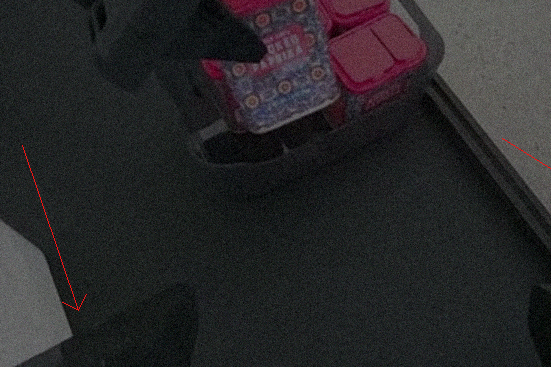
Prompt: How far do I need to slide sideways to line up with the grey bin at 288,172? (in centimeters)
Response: 3.6 cm left

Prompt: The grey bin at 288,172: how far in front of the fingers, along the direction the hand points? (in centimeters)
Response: 27.1 cm

